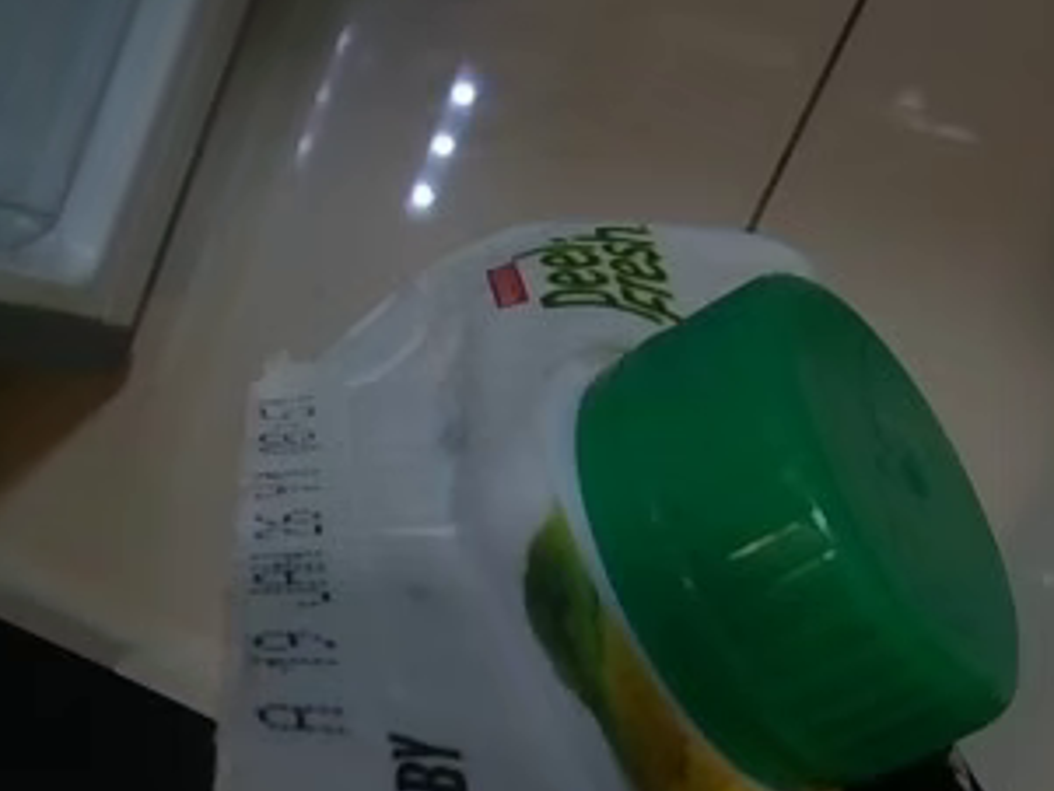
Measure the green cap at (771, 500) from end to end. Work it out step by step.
Physical size: about 2.7 cm
Edges: (676, 325), (914, 761)
Size in the image = sqrt((914 - 676)^2 + (761 - 325)^2) = 497 px
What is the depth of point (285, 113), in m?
0.649
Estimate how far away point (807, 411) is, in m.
0.070
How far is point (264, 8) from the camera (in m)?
0.640
